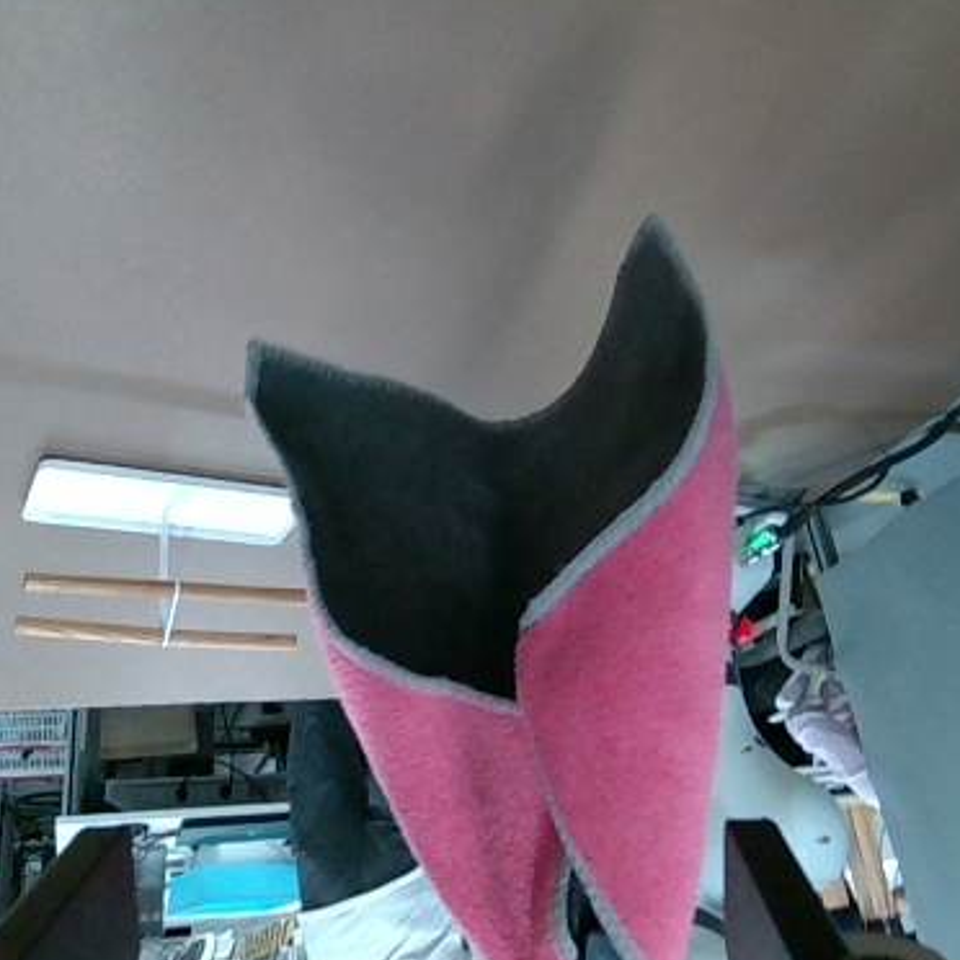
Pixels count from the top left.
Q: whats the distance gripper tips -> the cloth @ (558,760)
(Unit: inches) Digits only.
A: 2.9
